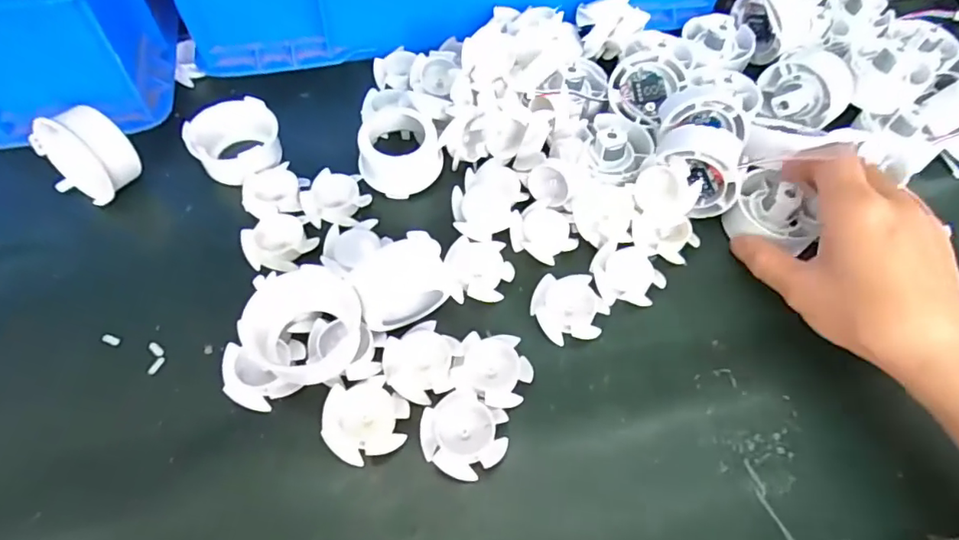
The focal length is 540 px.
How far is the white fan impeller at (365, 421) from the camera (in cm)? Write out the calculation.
Opposite edges: (362, 381), (362, 467)
Actual size ~ 4.2 cm
Size in pixels = 467 - 381 = 86 px
Distance from the camera = focal length * actual size / size in pixels = 540 * 4.2 / 86 = 26.4 cm
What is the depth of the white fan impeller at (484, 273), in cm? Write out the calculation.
Opposite edges: (446, 268), (514, 268)
Actual size ~ 4.0 cm
Size in pixels = 514 - 446 = 68 px
Distance from the camera = focal length * actual size / size in pixels = 540 * 4.0 / 68 = 31.8 cm
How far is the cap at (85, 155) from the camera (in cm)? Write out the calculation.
Opposite edges: (61, 112), (113, 200)
Actual size ~ 6.2 cm
Size in pixels = sqrt((113 - 61)**2 + (200 - 112)**2) = 102 px
Distance from the camera = focal length * actual size / size in pixels = 540 * 6.2 / 102 = 32.8 cm
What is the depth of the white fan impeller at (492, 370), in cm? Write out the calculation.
Opposite edges: (450, 370), (533, 370)
Actual size ~ 4.3 cm
Size in pixels = 533 - 450 = 83 px
Distance from the camera = focal length * actual size / size in pixels = 540 * 4.3 / 83 = 28.0 cm
